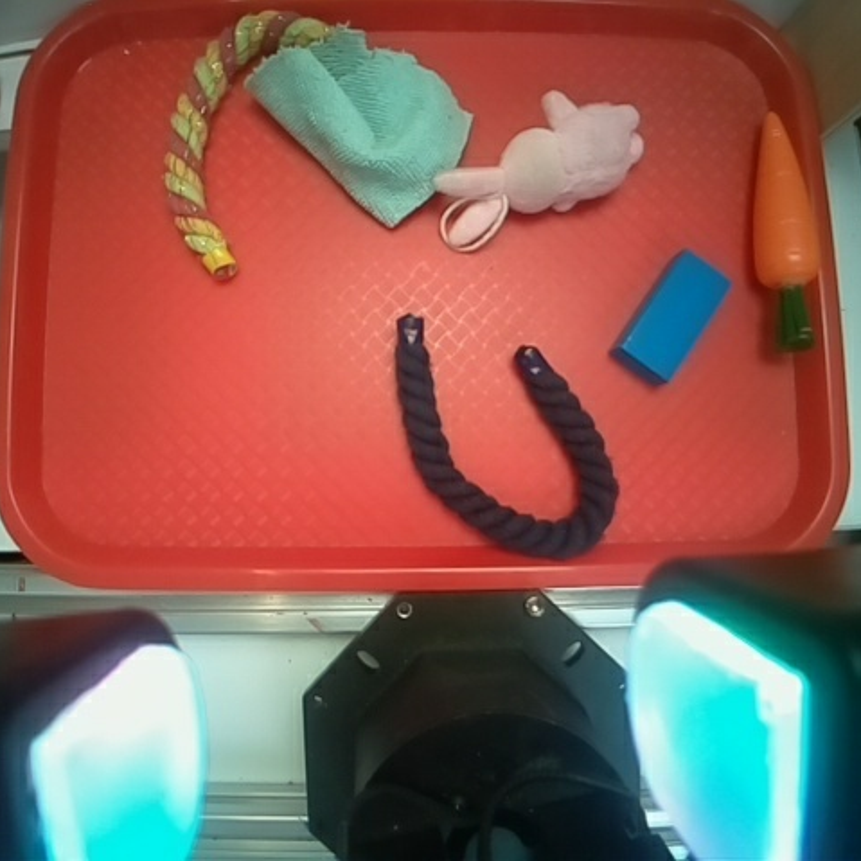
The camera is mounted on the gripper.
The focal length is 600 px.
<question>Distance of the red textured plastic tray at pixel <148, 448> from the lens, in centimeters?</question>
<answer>28.5 centimeters</answer>
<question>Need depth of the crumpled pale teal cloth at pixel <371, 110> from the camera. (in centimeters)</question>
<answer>26.9 centimeters</answer>
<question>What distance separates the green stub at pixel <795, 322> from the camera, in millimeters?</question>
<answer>269 millimeters</answer>
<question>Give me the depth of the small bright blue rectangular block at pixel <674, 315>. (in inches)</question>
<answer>10.9 inches</answer>
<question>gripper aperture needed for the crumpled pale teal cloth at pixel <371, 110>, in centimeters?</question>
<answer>8.3 centimeters</answer>
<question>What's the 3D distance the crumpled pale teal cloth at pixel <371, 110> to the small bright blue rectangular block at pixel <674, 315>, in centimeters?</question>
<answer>17.1 centimeters</answer>
